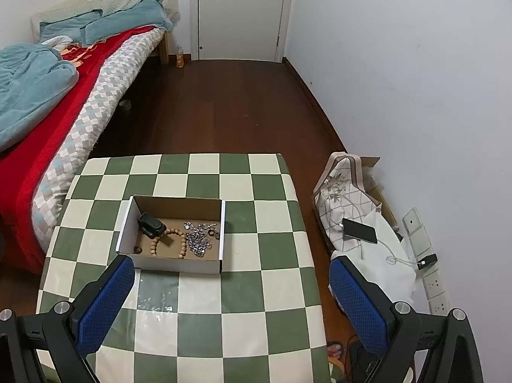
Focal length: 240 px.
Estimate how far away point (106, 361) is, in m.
0.28
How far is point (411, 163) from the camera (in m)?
0.71
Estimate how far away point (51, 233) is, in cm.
46.6
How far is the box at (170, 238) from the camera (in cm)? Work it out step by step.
True size ~ 13.7 cm
Endpoints: (168, 271), (173, 197)
Size in pixels = sqrt((173 - 168)**2 + (271 - 197)**2) = 74 px
Depth = focal length * true size / size in pixels = 240 * 13.7 / 74 = 44.4 cm
